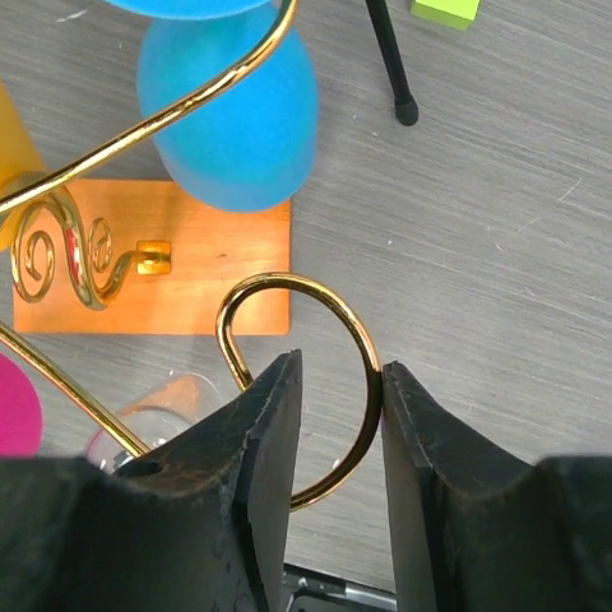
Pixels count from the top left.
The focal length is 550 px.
[INFO] hand lateral shift for the tripod: 5.0cm to the right
[INFO] the tripod distance along gripper axis: 32.5cm
